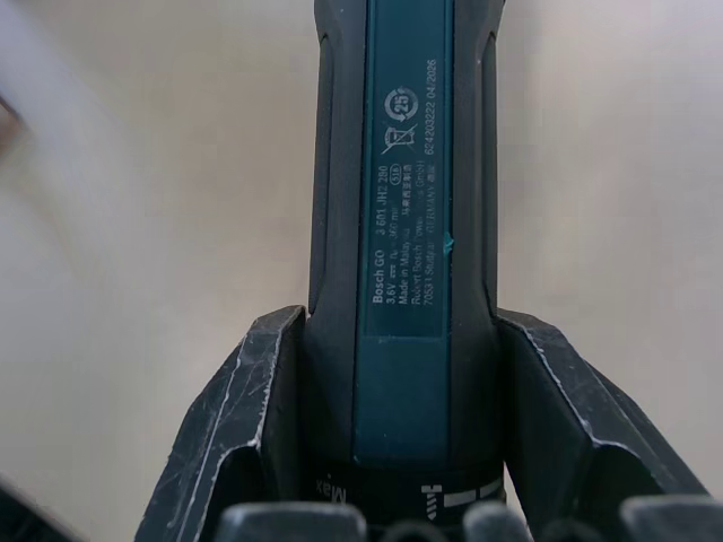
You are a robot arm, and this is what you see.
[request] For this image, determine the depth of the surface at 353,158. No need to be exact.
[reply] The camera is 75 mm from the surface at 353,158.
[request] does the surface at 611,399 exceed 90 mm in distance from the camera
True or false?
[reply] False.
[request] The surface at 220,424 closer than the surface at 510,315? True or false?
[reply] True.
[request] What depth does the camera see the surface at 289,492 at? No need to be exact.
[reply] Roughly 66 mm.
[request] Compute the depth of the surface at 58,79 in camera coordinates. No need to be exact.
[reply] It's about 145 mm away.
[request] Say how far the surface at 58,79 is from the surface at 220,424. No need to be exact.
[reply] Close to 145 mm.
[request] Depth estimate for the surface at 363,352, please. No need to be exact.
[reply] Maybe 72 mm.
